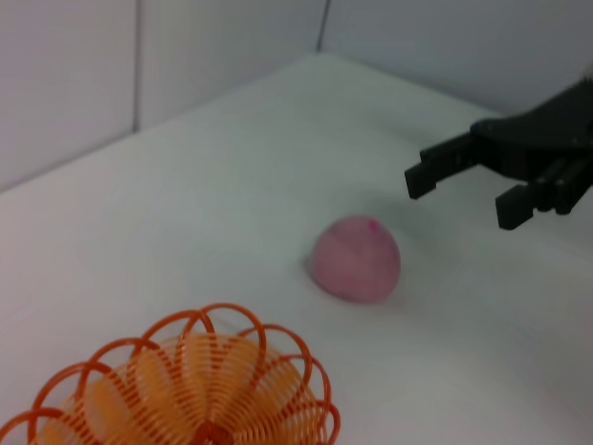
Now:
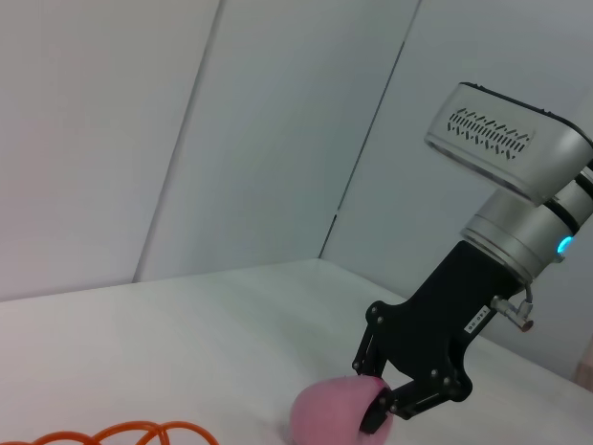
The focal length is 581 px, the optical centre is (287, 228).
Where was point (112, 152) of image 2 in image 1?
[73, 4]
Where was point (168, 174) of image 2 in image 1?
[140, 9]
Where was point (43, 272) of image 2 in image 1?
[42, 148]
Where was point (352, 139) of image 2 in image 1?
out of view
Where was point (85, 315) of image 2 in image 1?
[98, 183]
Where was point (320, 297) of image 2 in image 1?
[327, 101]
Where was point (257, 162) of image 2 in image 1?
out of view
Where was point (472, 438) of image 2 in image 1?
[488, 230]
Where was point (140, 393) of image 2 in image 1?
[171, 259]
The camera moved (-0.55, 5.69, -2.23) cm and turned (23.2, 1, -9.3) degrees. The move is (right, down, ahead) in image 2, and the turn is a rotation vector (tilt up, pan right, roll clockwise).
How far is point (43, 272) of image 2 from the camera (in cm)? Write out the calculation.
Same point in image 1: (42, 148)
Lens distortion: small
Corrected for the turn = (42, 148) rotated by (-23.2, -1, 9.3) degrees = (24, 346)
Parallax in y = 346 − 272 = 74 px
Pixels from centre = 346 − 228 = 118 px
Depth = (focal length × move down − pixels from centre × move ahead) / parallax = (581 × 5.69 − 118 × (-2.23)) / 74 = (3305.89 − (-263.14)) / 74 = 3569.03 / 74 = 48.2 cm
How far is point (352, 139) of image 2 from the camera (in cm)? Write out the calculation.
Same point in image 1: out of view, so can't triangulate
Depth ≈ 83.9 cm
